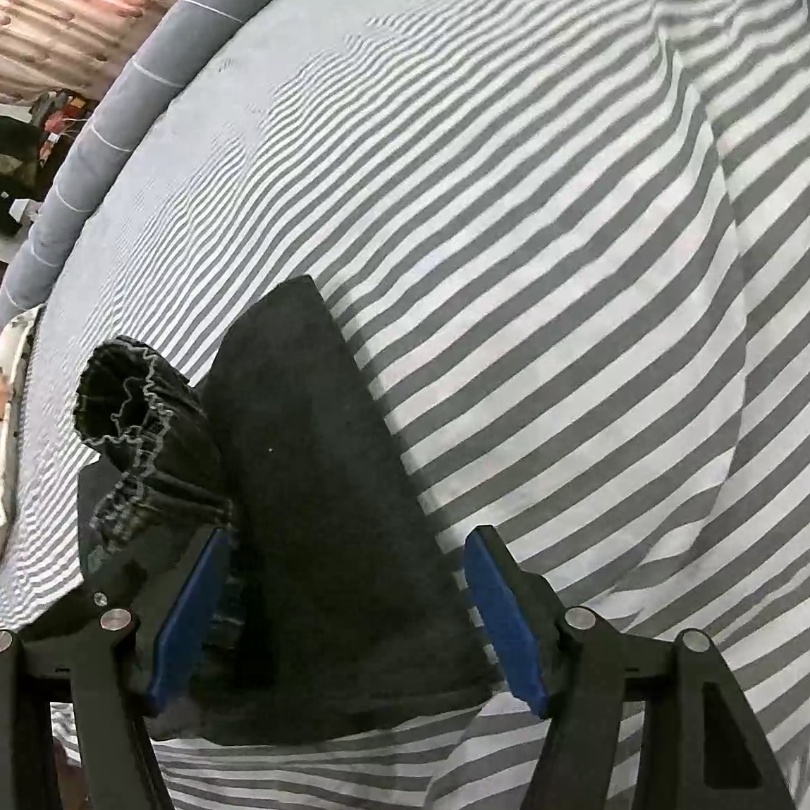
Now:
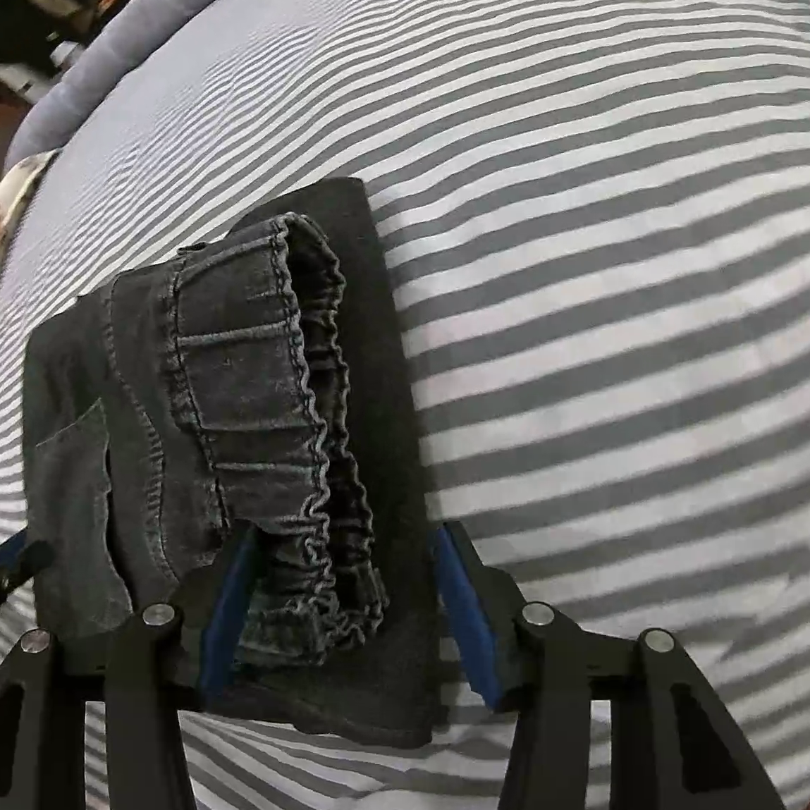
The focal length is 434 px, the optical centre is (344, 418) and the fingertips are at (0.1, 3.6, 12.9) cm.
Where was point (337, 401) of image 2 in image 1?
[332, 454]
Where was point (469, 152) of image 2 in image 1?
[385, 227]
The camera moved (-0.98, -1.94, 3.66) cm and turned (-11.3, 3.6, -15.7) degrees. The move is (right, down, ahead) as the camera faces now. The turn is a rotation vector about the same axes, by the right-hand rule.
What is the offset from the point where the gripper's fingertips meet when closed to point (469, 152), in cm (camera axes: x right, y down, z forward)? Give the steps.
In image 1: (385, 227)
Lens distortion: too large to triangulate
Estimated depth ≈ 13.7 cm
Right of the camera ≈ 4.7 cm
Down from the camera ≈ -10.1 cm
From the fingertips = (right, down, depth) - fingertips = (4.7, -10.1, 13.7) - (0.1, 3.6, 12.9) = (4.6, -13.7, 0.8) cm
Between the fingers? no
